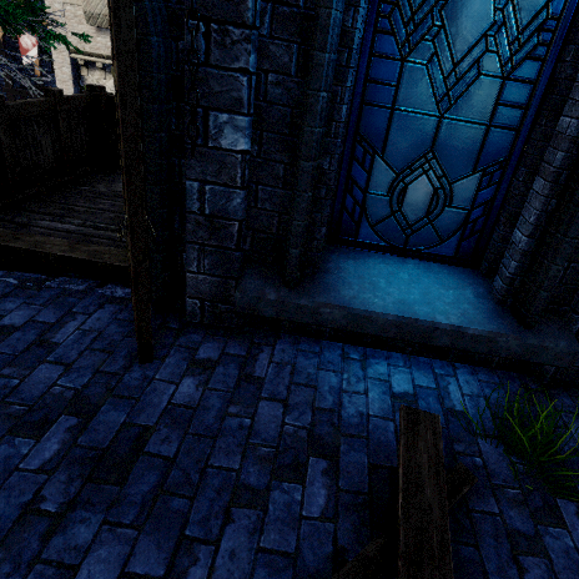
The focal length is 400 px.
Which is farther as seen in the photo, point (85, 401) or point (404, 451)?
point (85, 401)

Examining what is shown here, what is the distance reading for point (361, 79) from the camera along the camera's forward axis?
8.92 feet

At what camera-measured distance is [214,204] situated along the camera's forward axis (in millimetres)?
2865

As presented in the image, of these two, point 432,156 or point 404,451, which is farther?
point 432,156

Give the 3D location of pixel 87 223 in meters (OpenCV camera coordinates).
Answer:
(-2.32, -0.77, 4.80)

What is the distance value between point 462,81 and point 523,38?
44cm

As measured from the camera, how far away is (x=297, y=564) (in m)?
1.96

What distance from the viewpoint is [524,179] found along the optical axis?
2.78 m

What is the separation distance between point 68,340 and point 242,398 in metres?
1.40

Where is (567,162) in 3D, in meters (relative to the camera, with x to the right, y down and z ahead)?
(1.77, -0.81, 2.37)

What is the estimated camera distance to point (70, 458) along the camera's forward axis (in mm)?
2320

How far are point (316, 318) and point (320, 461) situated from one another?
0.92 metres

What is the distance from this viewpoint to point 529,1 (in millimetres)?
2339

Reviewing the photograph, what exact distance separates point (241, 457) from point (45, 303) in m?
2.18

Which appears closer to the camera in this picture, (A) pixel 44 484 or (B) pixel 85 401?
(A) pixel 44 484

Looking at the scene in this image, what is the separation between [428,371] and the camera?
3.22 metres

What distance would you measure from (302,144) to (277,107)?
0.36 meters

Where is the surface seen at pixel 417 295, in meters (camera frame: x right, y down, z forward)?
(0.97, 0.04, 2.96)

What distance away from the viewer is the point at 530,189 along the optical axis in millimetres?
2807

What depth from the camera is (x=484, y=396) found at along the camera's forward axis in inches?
119

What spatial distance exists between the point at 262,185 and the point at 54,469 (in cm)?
205
